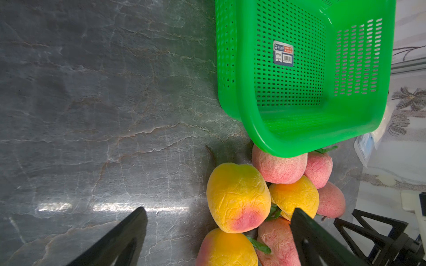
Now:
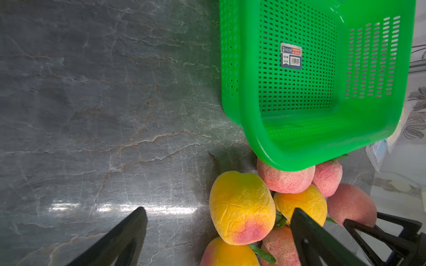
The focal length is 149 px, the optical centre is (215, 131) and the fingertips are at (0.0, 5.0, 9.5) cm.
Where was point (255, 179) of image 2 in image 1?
[251, 169]
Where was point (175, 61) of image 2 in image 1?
[173, 54]
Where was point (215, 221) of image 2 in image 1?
[212, 210]
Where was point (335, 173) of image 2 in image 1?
[326, 165]
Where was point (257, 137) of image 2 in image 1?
[253, 123]
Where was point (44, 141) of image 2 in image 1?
[40, 130]
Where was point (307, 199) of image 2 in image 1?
[300, 189]
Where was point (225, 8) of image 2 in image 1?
[221, 5]
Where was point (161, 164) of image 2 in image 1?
[159, 156]
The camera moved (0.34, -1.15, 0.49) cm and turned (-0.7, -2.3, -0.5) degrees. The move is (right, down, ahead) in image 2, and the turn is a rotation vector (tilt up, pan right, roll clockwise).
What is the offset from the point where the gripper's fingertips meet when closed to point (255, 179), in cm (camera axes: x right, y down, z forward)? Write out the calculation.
Match in image 1: (251, 169)
Lens distortion: small
Without the rotation = (251, 169) rotated by (0.7, 2.3, 0.5) degrees = (257, 168)
Shift in y = 168 - 179 = -11 px
Pixels from centre = 168 - 131 = 37 px
Depth = (focal length · move down - pixels from centre · move ahead) / shift = (149 · (-1.15) - 37 · 0.49) / (-11) = (-171.35 - 18.13) / (-11) = -189.48 / (-11) = 17.2 cm
Right of the camera ≈ 4.6 cm
Down from the camera ≈ 5.2 cm
From the fingertips = (right, down, depth) - fingertips = (4.6, 5.2, 17.2) - (0.0, 5.0, 9.5) = (4.6, 0.2, 7.7) cm
Is that point where the fingertips would close? no
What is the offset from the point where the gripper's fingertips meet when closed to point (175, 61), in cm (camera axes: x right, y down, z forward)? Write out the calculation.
Match in image 1: (173, 54)
Lens distortion: small
Without the rotation = (173, 54) rotated by (0.7, 2.3, 0.5) degrees = (180, 52)
Shift in y = 52 - 61 = -9 px, too small to triangulate
Depth ≈ 16.7 cm
Right of the camera ≈ -4.5 cm
Down from the camera ≈ -7.4 cm
From the fingertips = (right, down, depth) - fingertips = (-4.5, -7.4, 16.7) - (0.0, 5.0, 9.5) = (-4.5, -12.4, 7.2) cm
Is that point where the fingertips would close? no
